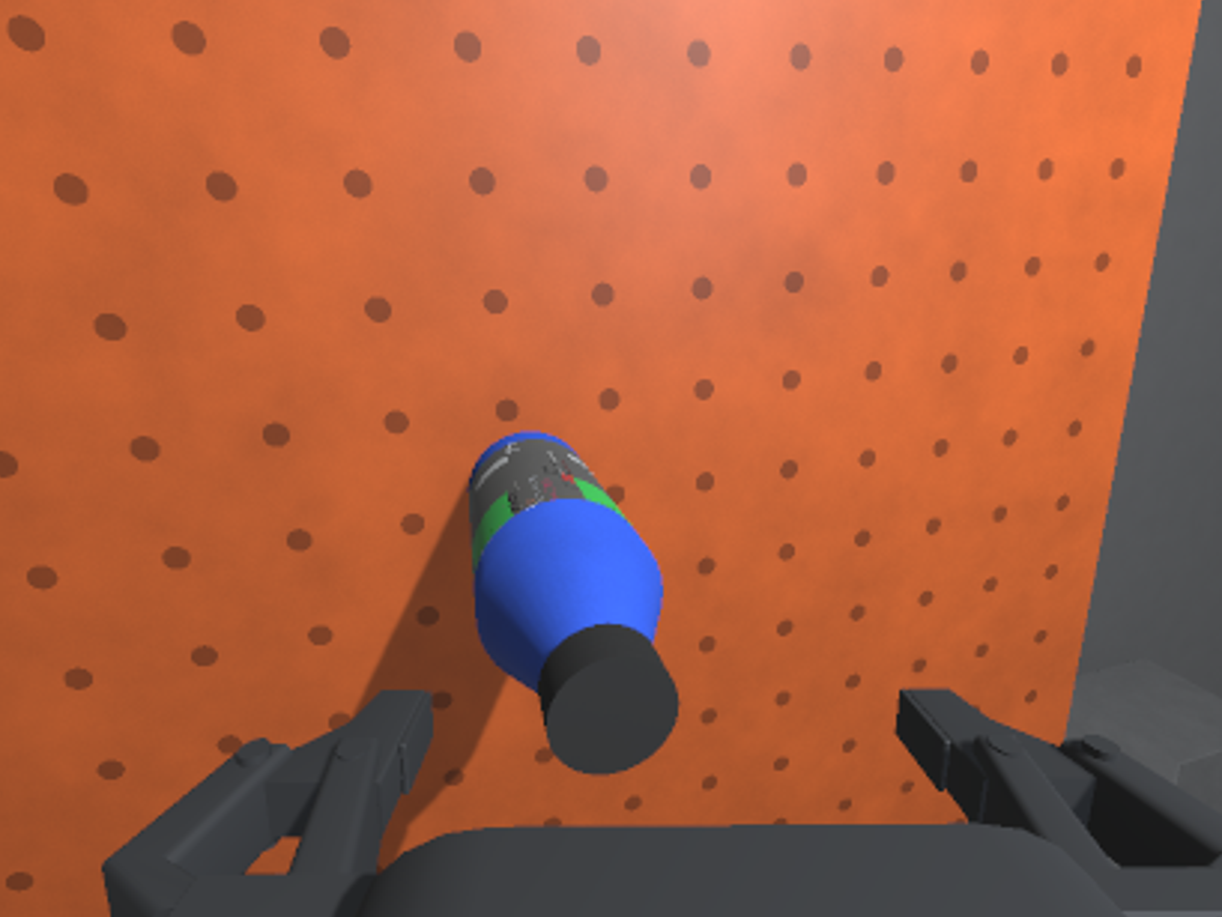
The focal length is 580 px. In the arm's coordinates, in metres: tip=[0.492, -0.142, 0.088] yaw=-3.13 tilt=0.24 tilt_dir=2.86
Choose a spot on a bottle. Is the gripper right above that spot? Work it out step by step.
Bottle: pixel (569, 601)
Where the gripper would land: (642, 665)
Offset right in the picture ≈ -0.012 m
Offset up in the picture ≈ 0.004 m
Picture right, in the arm's axes = (cos(yaw), sin(yaw)) = (cos(-3.13), sin(-3.13)) = (-1.000, -0.012)
Picture up, in the arm's axes = (-sin(yaw), cos(yaw)) = (0.012, -1.000)
Move = offset right × picture right + offset up × picture up = -0.012 × (-1.000, -0.012) + 0.004 × (0.012, -1.000) = (0.012, -0.004) m
Goal = tip + move = (0.492, -0.142) + (0.012, -0.004) = (0.504, -0.146) m
Length of the move = √(0.012² + (-0.004)²) = 0.013 m
Lined up (within 0.02 m)? 0.013 < 0.02, so yes
